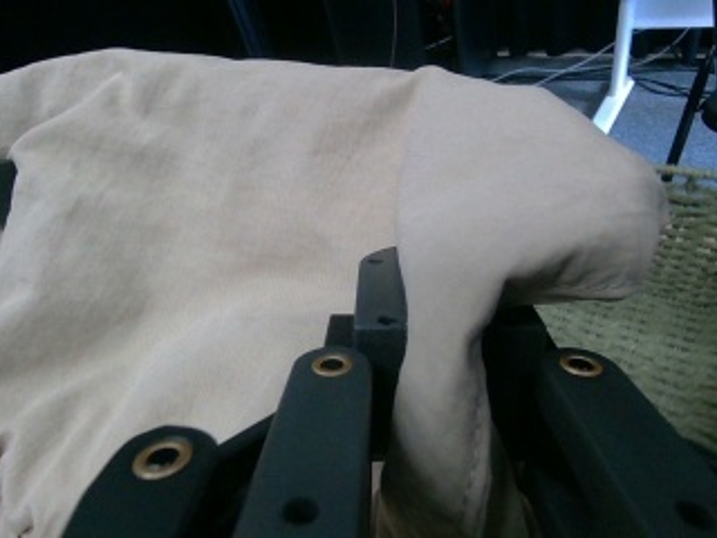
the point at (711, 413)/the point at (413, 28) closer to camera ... The point at (711, 413).
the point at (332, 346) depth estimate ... 8 cm.
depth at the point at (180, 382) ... 12 cm.
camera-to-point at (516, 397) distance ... 8 cm.
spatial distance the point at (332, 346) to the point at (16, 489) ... 9 cm.
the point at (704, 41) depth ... 168 cm.
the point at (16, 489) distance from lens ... 12 cm.
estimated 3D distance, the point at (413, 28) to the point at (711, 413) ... 149 cm.
